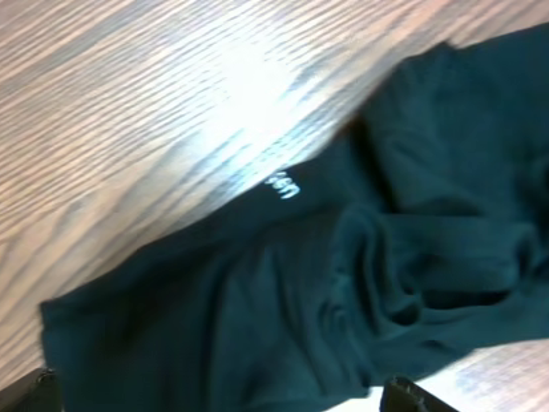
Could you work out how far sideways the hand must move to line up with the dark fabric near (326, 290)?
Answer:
64 mm to the right.
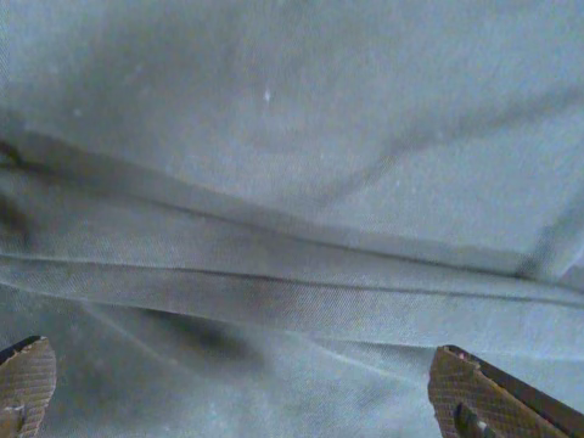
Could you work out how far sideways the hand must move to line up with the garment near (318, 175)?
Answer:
35 mm to the right.
